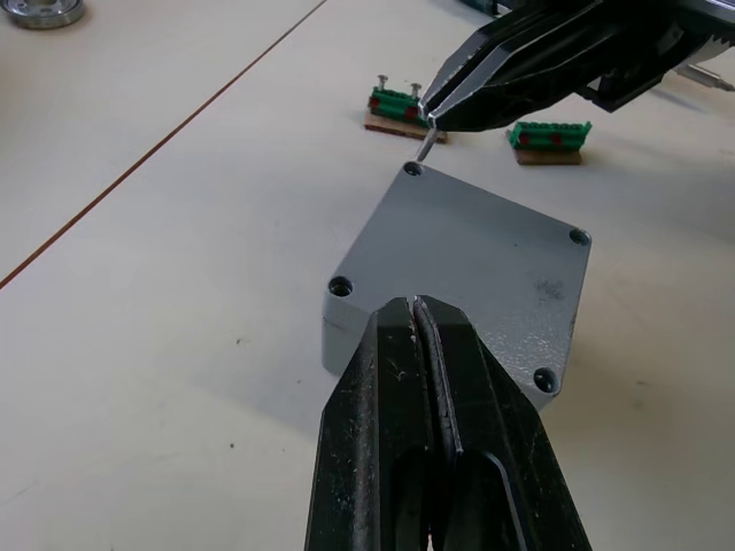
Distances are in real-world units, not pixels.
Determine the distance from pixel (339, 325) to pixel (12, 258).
14.9 cm
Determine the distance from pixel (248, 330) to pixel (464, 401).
13.6 cm
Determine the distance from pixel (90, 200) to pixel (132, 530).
14.7 cm
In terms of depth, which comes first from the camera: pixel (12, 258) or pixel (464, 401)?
pixel (464, 401)
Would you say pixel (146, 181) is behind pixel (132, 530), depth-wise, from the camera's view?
yes
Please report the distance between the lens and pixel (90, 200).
21.1 cm
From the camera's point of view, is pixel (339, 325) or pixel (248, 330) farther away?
pixel (248, 330)
